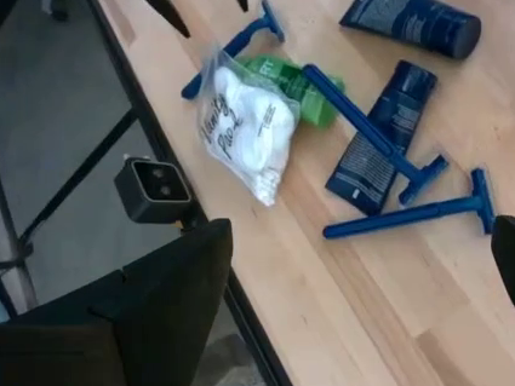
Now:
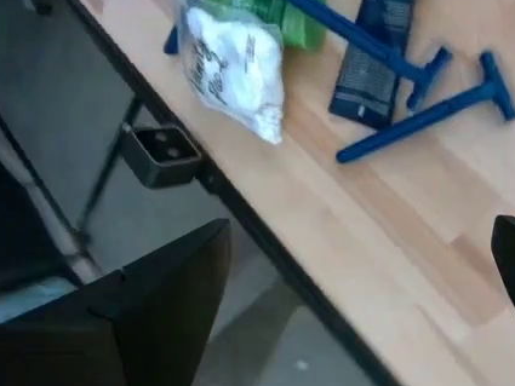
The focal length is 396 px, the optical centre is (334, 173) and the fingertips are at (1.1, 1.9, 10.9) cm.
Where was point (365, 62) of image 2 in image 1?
[369, 151]
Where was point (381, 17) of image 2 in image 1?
[391, 117]
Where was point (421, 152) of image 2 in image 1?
[404, 245]
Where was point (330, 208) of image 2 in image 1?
[305, 278]
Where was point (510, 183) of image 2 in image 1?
[480, 291]
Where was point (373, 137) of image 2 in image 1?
[362, 220]
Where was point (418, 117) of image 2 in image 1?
[408, 212]
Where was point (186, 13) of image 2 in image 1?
[214, 69]
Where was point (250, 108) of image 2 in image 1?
[253, 168]
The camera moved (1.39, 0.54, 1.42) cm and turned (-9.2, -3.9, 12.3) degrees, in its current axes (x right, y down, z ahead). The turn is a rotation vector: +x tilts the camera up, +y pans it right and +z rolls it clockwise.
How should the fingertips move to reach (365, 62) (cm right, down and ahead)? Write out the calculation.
In image 1: (369, 151)
Lens distortion: small
Without the rotation = (369, 151) rotated by (9.2, 3.9, -12.3) degrees = (385, 76)
Parallax in x = 385 - 365 = 20 px
Pixels from centre = 385 - 334 = 51 px
Depth = (focal length · move right - pixels from centre · move ahead) / parallax = (396 · 1.39 - 51 · 1.42) / 20 = (550.44 - 72.42) / 20 = 478.02 / 20 = 23.9 cm
Right of the camera = (x - centre x) · depth / focal length = (365 - 334) · 23.9 / 396 = 1.9 cm
Down from the camera = (y - centre y) · depth / focal length = (62 - 173) · 23.9 / 396 = -6.7 cm
Offset = (right, down, depth) - fingertips = (1.9, -6.7, 23.9) - (1.1, 1.9, 10.9) = (0.8, -8.6, 13.0) cm
Between the fingers? no
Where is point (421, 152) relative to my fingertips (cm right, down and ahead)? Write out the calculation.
In image 1: (404, 245)
Lens distortion: small
Without the rotation = (404, 245) rotated by (9.2, 3.9, -12.3) degrees = (438, 162)
Parallax in x = 438 - 421 = 17 px
Pixels from centre = 438 - 334 = 104 px
Depth = (focal length · move right - pixels from centre · move ahead) / parallax = (396 · 1.39 - 104 · 1.42) / 17 = (550.44 - 147.68) / 17 = 402.76 / 17 = 23.7 cm
Right of the camera = (x - centre x) · depth / focal length = (421 - 334) · 23.7 / 396 = 5.2 cm
Down from the camera = (y - centre y) · depth / focal length = (152 - 173) · 23.7 / 396 = -1.3 cm
Offset = (right, down, depth) - fingertips = (5.2, -1.3, 23.7) - (1.1, 1.9, 10.9) = (4.1, -3.2, 12.8) cm
Between the fingers? no
